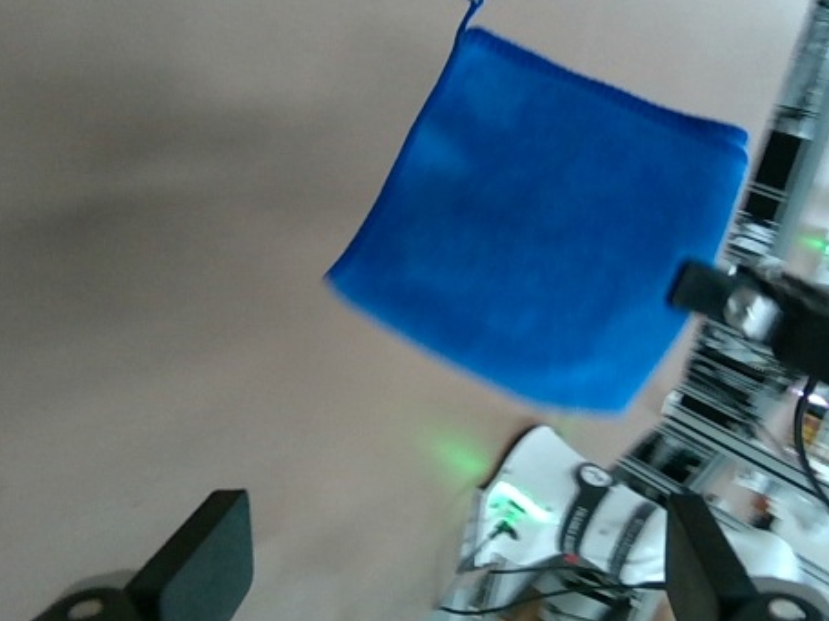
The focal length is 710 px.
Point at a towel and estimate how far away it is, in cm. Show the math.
Location: (546, 202)
Endpoints: (454, 364), (596, 82)
Size in pixels = sqrt((596 - 454)^2 + (364 - 82)^2) = 316 px
True size ≈ 14.3 cm
Distance = focal length * true size / size in pixels = 710 * 14.3 / 316 = 32.1 cm
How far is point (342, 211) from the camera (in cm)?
55.9
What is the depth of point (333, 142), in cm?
52.6
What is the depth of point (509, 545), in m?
1.00
